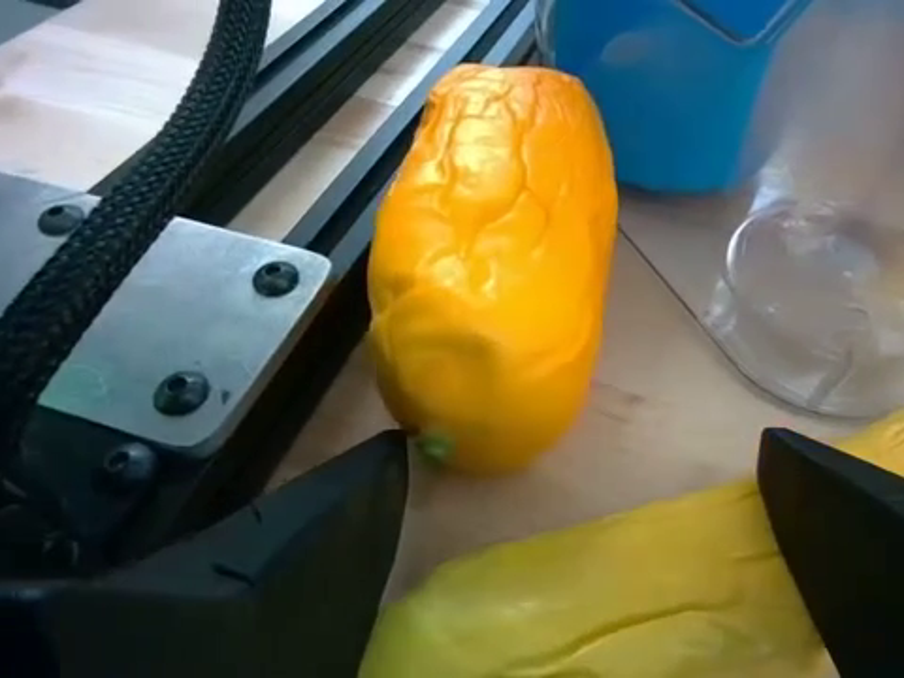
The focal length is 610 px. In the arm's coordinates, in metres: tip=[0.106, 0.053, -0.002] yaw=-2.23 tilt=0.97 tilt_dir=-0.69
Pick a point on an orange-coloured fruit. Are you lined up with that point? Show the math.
Orange-coloured fruit: pixel (492, 266)
Spot straight below the gripper: (576, 501)
Error right in the image ≈ -0.018 m
Error up in the image ≈ 0.019 m
Image right, in the arm's axes = (cos(yaw), sin(yaw)) = (cos(-2.23), sin(-2.23)) = (-0.612, -0.790)
Image up, in the arm's axes = (-sin(yaw), cos(yaw)) = (0.790, -0.612)
Move = error right × image right + error up × image up = -0.018 × (-0.612, -0.790) + 0.019 × (0.790, -0.612) = (0.026, 0.003) m
New position = tip + move = (0.106, 0.053) + (0.026, 0.003) = (0.132, 0.056) m
Length of the move = √(0.026² + 0.003²) = 0.026 m
Lined up (within 0.02 m)? 0.026 ≥ 0.02, so no
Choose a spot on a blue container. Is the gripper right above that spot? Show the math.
Blue container: pixel (678, 95)
Spot straight below the gripper: (576, 501)
Error right in the image ≈ 0.028 m
Error up in the image ≈ 0.098 m
Image right, in the arm's axes = (cos(yaw), sin(yaw)) = (cos(-2.23), sin(-2.23)) = (-0.612, -0.790)
Image up, in the arm's axes = (-sin(yaw), cos(yaw)) = (0.790, -0.612)
Move = error right × image right + error up × image up = 0.028 × (-0.612, -0.790) + 0.098 × (0.790, -0.612) = (0.060, -0.082) m
New position = tip + move = (0.106, 0.053) + (0.060, -0.082) = (0.166, -0.029) m
Length of the move = √(0.060² + (-0.082)²) = 0.102 m
Lined up (within 0.02 m)? 0.102 ≥ 0.02, so no
